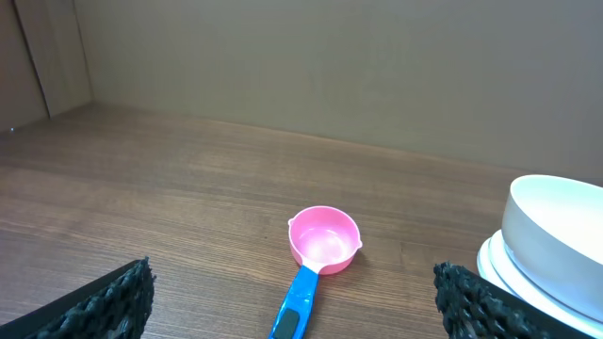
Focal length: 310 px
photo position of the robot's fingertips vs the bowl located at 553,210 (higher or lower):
lower
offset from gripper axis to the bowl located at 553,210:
28.6 cm to the right, 12.0 cm down
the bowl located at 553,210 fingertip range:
37.9 cm
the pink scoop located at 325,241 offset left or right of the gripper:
2.7 cm to the right
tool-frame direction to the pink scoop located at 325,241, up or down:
down
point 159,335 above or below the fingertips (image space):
below
